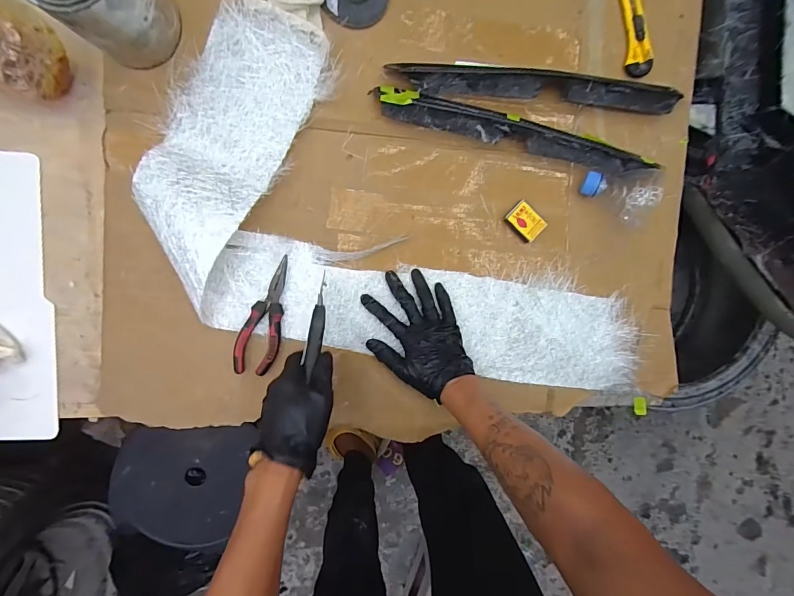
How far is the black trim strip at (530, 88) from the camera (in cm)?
52.9
